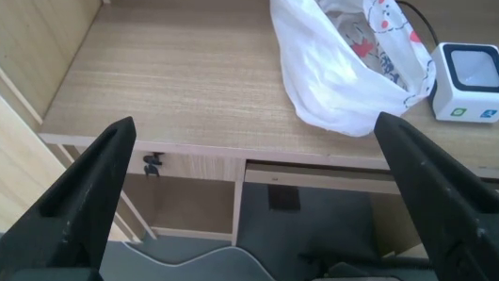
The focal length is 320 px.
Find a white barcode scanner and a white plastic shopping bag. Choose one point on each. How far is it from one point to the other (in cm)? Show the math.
White barcode scanner: pixel (474, 82), depth: about 45.6 cm
White plastic shopping bag: pixel (338, 58), depth: about 39.8 cm
Gap across the image: about 22.5 cm
Depth gap = 45.6 - 39.8 = 5.8 cm
Straight-line distance = sqrt(gap across the image^2 + depth gap^2) = sqrt(22.5^2 + 5.8^2) = 23.2 cm
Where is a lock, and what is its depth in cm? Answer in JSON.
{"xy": [150, 164], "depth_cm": 50.8}
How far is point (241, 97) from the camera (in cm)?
50.9
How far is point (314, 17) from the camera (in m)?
0.442
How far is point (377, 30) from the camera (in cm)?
49.9
